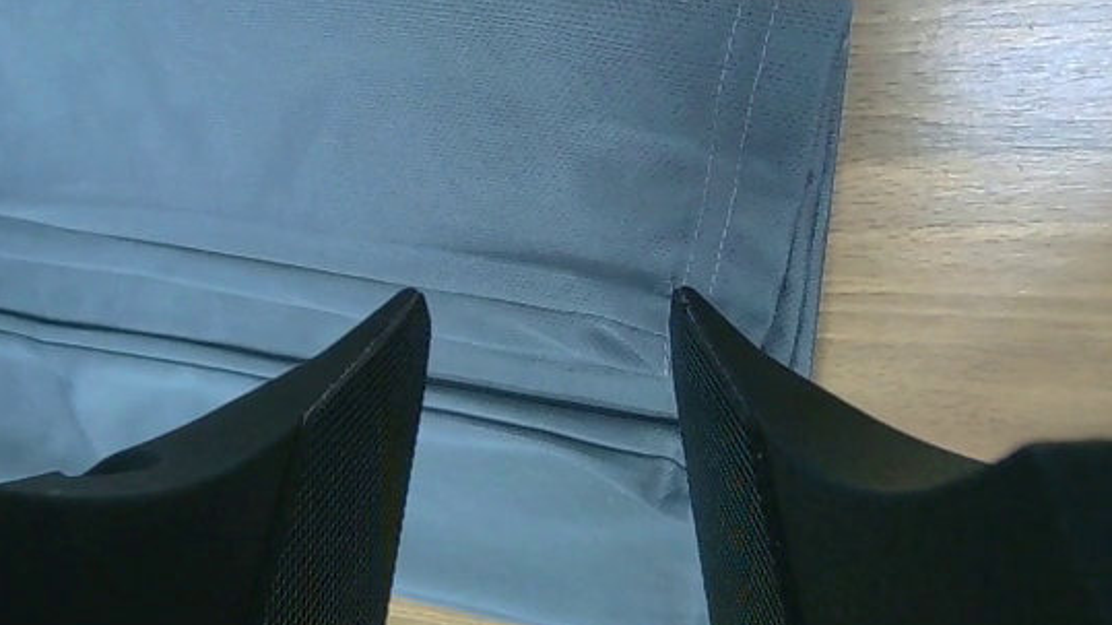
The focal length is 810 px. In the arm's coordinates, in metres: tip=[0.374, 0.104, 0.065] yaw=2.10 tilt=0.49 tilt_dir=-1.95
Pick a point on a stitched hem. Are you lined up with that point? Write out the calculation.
Stitched hem: pixel (737, 153)
Where the gripper would land: (618, 183)
Offset right in the picture ≈ 0.027 m
Offset up in the picture ≈ 0.012 m
Picture right, in the arm's axes = (cos(yaw), sin(yaw)) = (cos(2.10), sin(2.10)) = (-0.505, 0.863)
Picture up, in the arm's axes = (-sin(yaw), cos(yaw)) = (-0.863, -0.505)
Move = offset right × picture right + offset up × picture up = 0.027 × (-0.505, 0.863) + 0.012 × (-0.863, -0.505) = (-0.024, 0.017) m
Target = tip + move = (0.374, 0.104) + (-0.024, 0.017) = (0.350, 0.121) m
Length of the move = √((-0.024)² + 0.017²) = 0.029 m
Lined up (within 0.02 m)? 0.029 ≥ 0.02, so no
